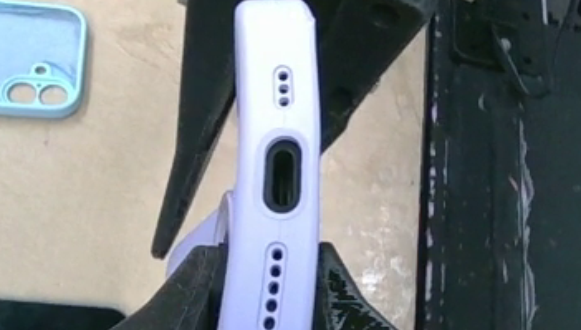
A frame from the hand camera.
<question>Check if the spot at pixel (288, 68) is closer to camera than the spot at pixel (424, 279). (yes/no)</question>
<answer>Yes</answer>
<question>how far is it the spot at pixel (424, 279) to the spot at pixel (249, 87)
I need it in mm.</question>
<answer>Approximately 333 mm</answer>
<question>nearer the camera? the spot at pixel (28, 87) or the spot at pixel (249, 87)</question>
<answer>The spot at pixel (249, 87)</answer>
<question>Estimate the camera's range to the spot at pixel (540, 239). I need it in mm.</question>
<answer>Approximately 438 mm</answer>
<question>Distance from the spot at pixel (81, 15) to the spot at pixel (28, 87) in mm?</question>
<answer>Approximately 55 mm</answer>
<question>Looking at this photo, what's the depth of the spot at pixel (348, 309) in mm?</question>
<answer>Approximately 103 mm</answer>
